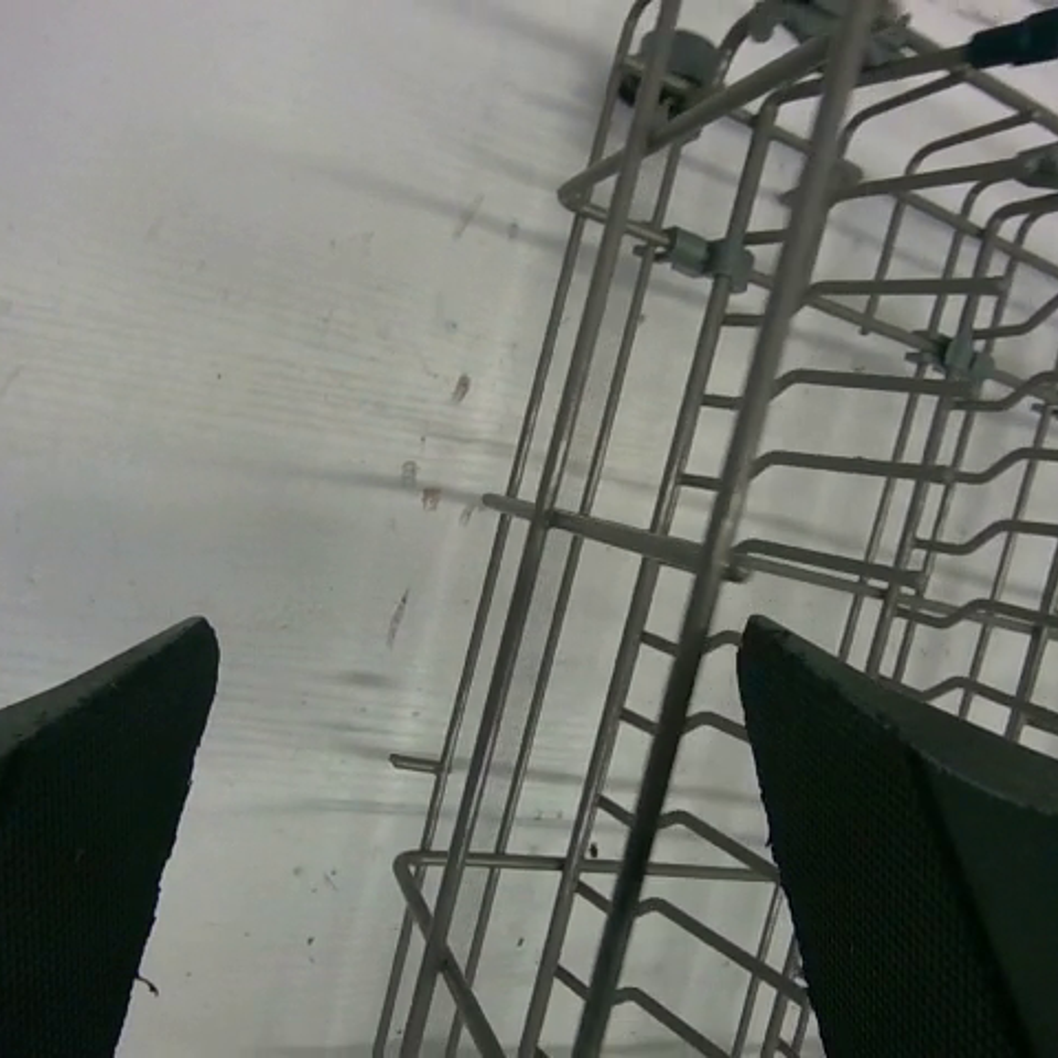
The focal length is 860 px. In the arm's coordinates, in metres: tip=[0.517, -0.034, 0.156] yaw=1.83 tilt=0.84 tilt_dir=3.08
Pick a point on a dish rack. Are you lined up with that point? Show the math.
Dish rack: pixel (933, 450)
Where the gripper would land, going straight down: (343, 590)
Error right in the picture: about 0.224 m
Error up in the picture: about 0.048 m
Picture right, in the arm's axes = (cos(yaw), sin(yaw)) = (cos(1.83), sin(1.83)) = (-0.256, 0.967)
Picture up, in the arm's axes = (-sin(yaw), cos(yaw)) = (-0.967, -0.256)
Move = error right * picture right + error up * picture up = 0.224 * (-0.256, 0.967) + 0.048 * (-0.967, -0.256) = (-0.104, 0.204) m
Target = tip + move = (0.517, -0.034) + (-0.104, 0.204) = (0.413, 0.170) m
Length of the move = sqrt((-0.104)^2 + 0.204^2) = 0.229 m
Lined up (within 0.02 m)? 0.229 >= 0.02, so no
